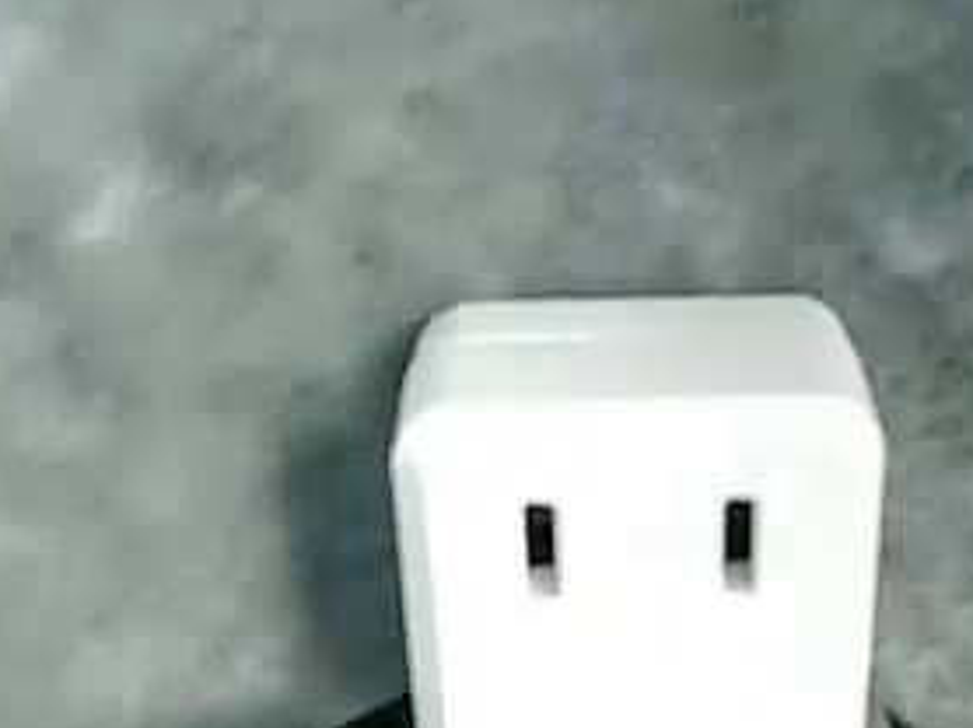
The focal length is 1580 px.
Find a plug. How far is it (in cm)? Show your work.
Location: (635, 481)
Endpoints: (410, 663), (869, 654)
Size in the image = √((869 − 410)² + (663 − 654)²) = 459 px
Real size ≈ 3.1 cm
Distance = focal length × real size / size in the image = 1580 × 3.1 / 459 = 10.7 cm
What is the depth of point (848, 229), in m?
0.108
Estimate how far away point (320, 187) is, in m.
0.105
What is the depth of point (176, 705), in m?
0.124
